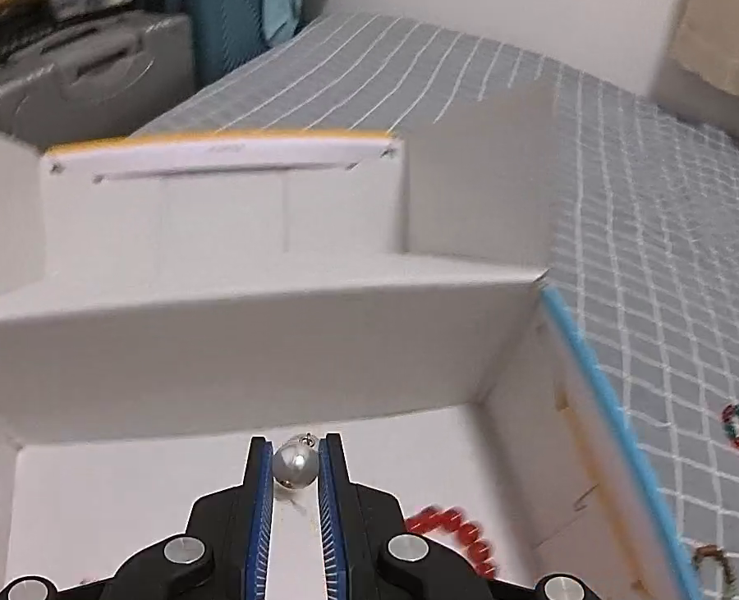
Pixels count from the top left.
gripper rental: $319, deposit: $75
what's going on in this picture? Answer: a two-fingered gripper holds a small shiny pearl-like piece over an open box sitting on a grey checked cloth, with some beaded items around.
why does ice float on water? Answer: ice is less dense than liquid water because water expands when it freezes.
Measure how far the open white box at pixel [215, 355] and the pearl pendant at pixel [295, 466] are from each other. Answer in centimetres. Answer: approx. 15.2 cm
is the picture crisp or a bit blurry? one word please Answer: blurry
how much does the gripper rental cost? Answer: $319
